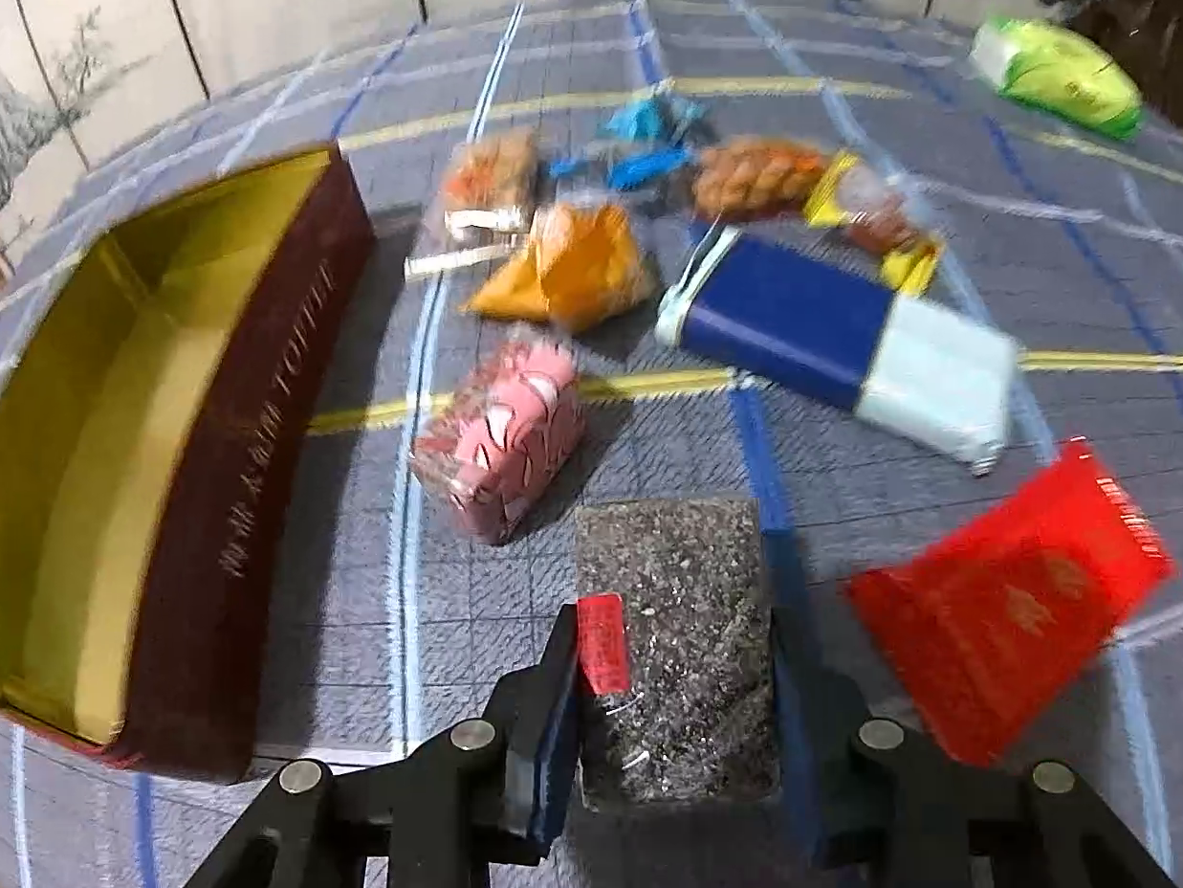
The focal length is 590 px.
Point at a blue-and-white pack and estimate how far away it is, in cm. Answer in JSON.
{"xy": [837, 340], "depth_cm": 17.3}
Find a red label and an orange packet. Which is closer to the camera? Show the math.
Red label: pixel (603, 644), depth ~ 10.2 cm
Orange packet: pixel (574, 268), depth ~ 15.9 cm
Depths: 10.2 < 15.9
Closer: red label
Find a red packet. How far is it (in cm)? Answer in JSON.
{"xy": [1008, 598], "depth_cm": 13.7}
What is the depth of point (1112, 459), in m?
0.173
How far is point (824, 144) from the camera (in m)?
0.263
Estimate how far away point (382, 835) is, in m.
0.063
